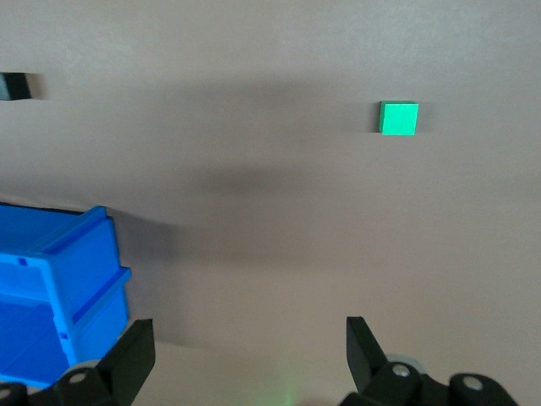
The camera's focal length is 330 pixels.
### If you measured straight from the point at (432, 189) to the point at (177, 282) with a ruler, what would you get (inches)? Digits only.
16.8

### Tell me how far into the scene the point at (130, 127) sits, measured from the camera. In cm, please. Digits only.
46.2

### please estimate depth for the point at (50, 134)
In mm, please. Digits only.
491

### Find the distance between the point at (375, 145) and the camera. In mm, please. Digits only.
409

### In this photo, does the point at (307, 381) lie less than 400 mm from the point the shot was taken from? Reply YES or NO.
NO

